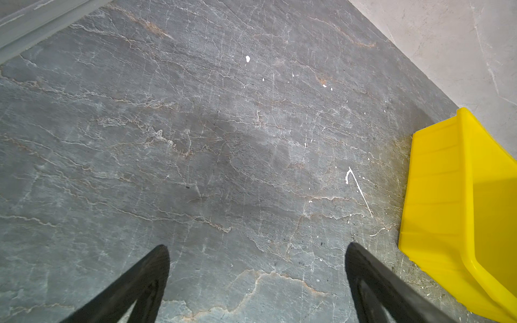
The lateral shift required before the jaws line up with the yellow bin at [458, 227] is 229 millimetres right.
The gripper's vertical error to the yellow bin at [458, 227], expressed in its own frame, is 71 millimetres down.
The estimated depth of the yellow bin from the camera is 204 millimetres.
